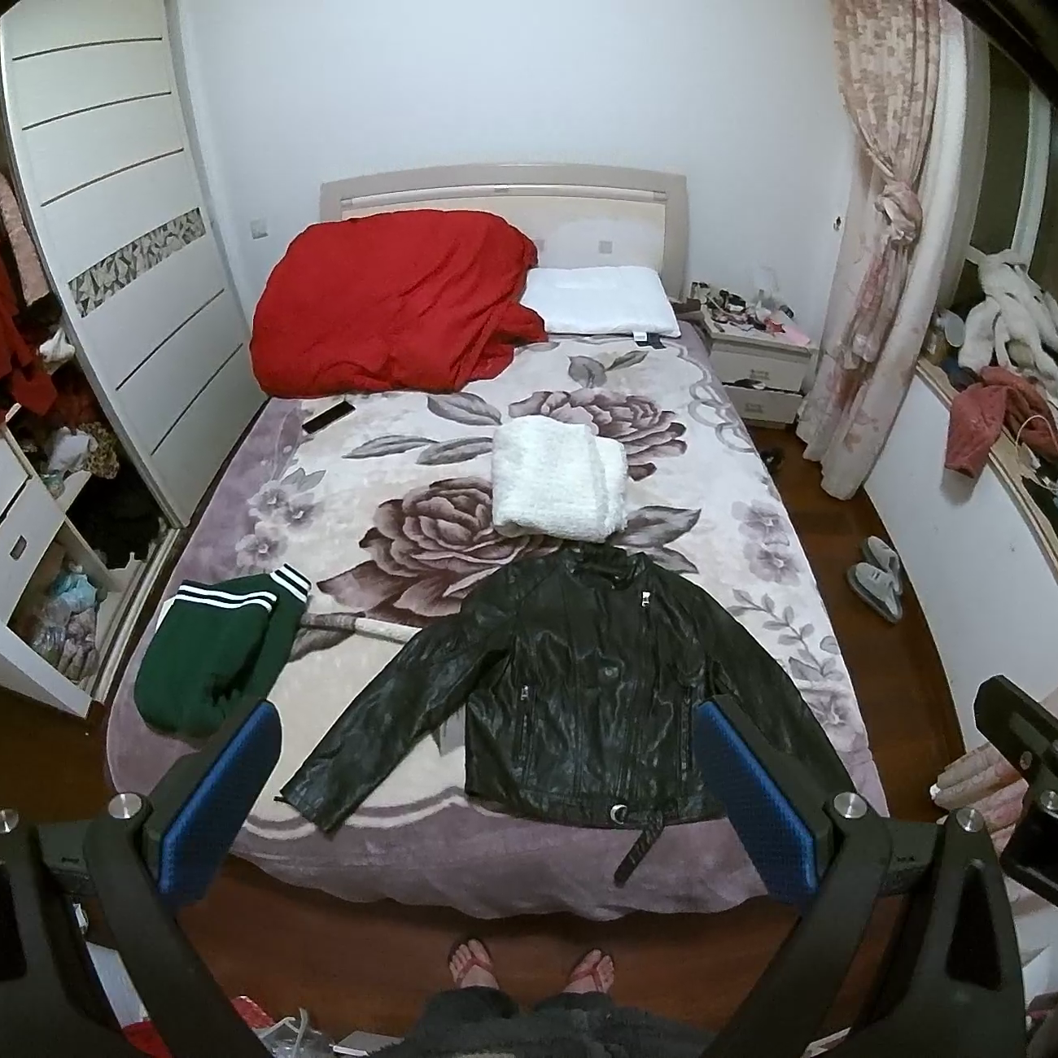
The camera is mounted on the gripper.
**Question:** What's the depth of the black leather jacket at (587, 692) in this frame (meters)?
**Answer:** ~0.768 meters

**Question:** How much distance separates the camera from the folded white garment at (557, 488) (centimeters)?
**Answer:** ~94.7 centimeters

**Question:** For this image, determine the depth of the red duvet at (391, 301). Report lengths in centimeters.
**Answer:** ~135.5 centimeters

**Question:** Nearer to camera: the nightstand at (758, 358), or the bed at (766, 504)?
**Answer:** the bed

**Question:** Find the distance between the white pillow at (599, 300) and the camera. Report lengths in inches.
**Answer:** ~61.3 inches

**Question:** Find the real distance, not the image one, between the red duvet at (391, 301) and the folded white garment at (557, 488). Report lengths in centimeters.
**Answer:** ~86.4 centimeters

